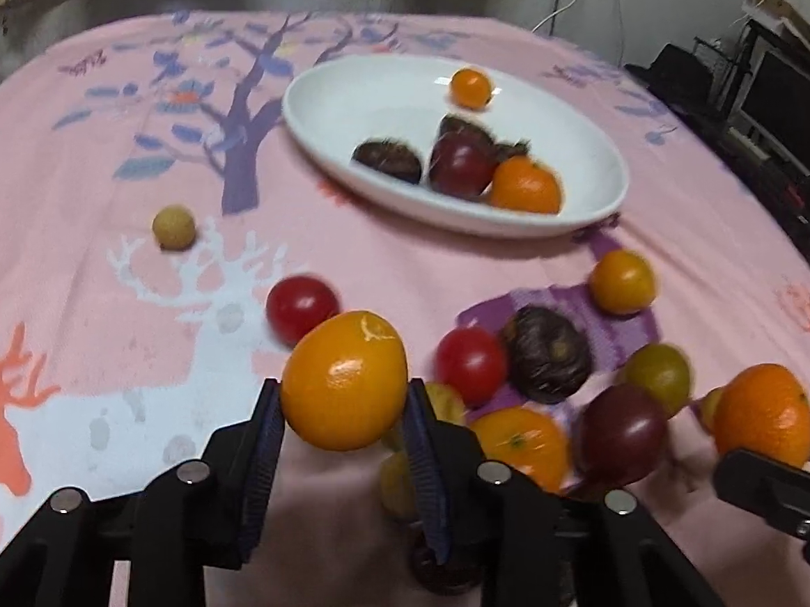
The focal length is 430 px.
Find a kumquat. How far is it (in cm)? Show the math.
Location: (345, 380)
Edge pixels: (332, 451), (356, 310)
Span in the image = sqrt((356 - 332)^2 + (451 - 310)^2) = 143 px
Actual span ≈ 3.8 cm
Depth = focal length * actual span / span in the image = 430 * 3.8 / 143 = 11.4 cm
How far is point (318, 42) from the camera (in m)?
0.424
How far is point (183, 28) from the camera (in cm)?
47.7
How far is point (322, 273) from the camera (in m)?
0.209
